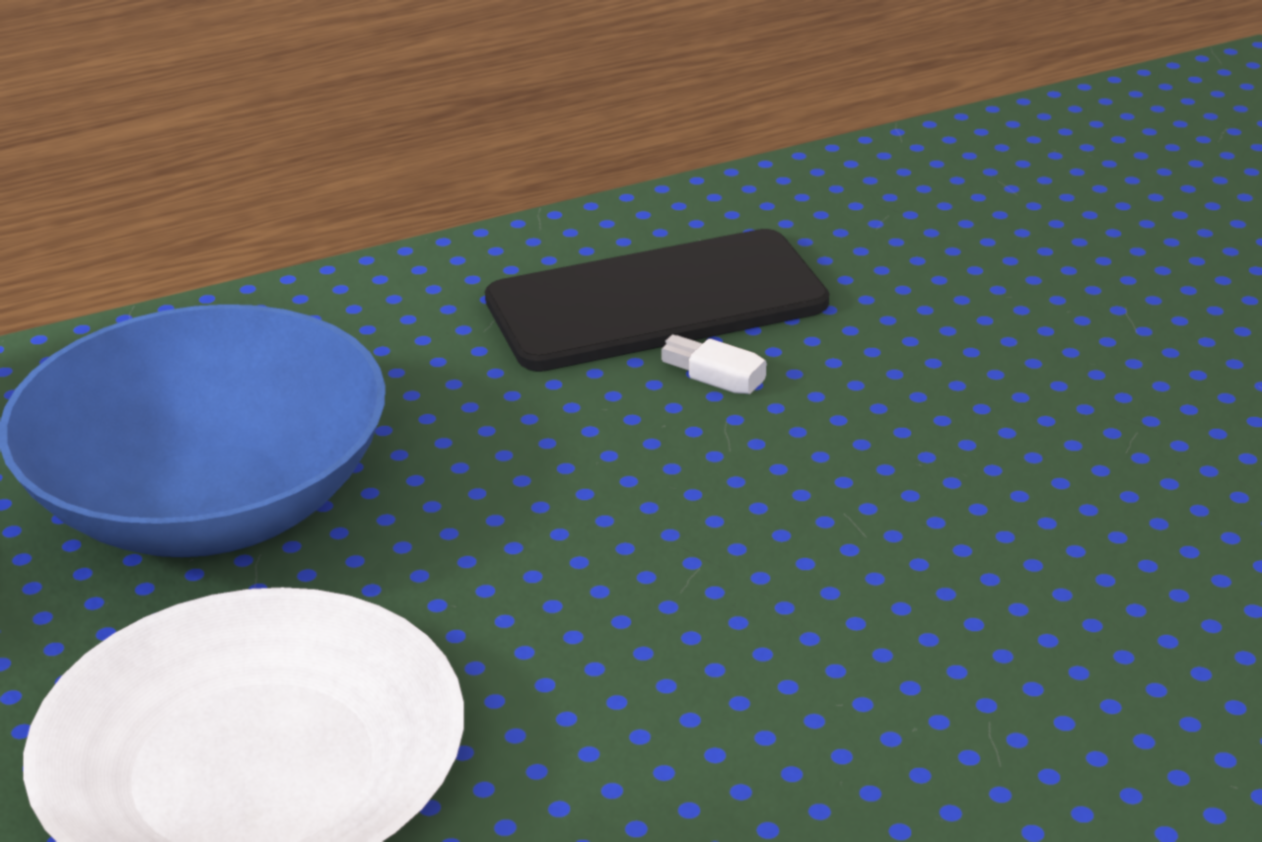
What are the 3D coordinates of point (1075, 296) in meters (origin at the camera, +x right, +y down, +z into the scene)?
(0.196, -0.055, 0.925)

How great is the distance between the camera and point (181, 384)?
0.848 metres

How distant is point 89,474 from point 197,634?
117 millimetres

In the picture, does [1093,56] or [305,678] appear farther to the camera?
[1093,56]

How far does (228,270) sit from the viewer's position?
2.259 m

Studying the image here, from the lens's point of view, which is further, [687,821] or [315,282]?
[315,282]

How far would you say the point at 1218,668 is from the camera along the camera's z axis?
0.725m

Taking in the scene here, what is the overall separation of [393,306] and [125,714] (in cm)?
27.8

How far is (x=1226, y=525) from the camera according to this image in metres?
0.791

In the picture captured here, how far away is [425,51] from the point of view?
2696 mm

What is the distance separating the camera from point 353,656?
2.366 ft

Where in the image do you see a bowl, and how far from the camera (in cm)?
(194, 427), 84.4 cm

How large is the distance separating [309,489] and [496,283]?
8.05 inches

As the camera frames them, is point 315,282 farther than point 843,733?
Yes

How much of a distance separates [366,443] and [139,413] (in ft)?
0.395

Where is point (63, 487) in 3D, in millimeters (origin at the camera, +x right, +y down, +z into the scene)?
(-215, 25, 795)

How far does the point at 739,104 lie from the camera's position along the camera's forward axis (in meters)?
2.559

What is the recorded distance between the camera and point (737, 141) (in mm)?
2480

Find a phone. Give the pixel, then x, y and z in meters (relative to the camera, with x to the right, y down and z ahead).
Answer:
[654,299], at (0.010, -0.053, 0.914)
